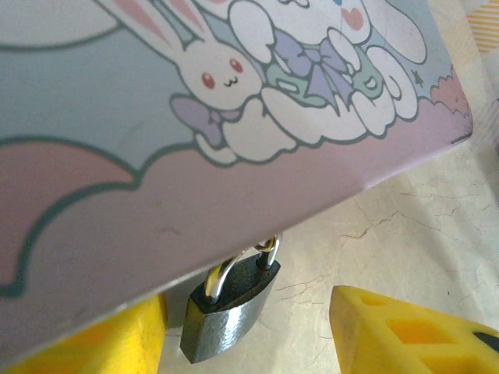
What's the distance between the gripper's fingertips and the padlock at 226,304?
The fingertips are 0.9 cm from the padlock at 226,304.

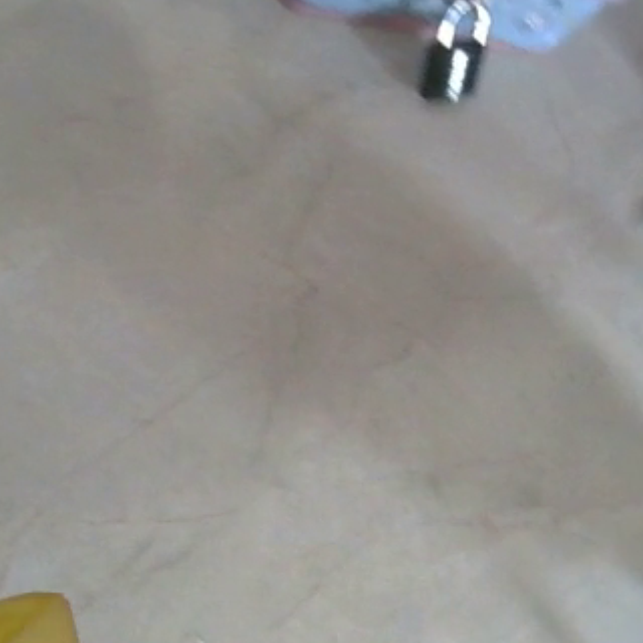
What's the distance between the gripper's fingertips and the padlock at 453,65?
The fingertips are 35.0 cm from the padlock at 453,65.

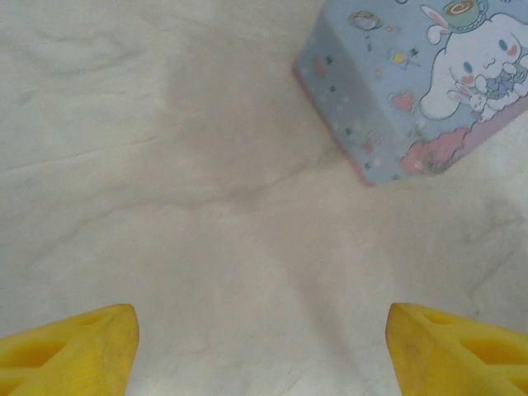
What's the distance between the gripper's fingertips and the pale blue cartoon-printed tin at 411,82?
The fingertips are 17.8 cm from the pale blue cartoon-printed tin at 411,82.

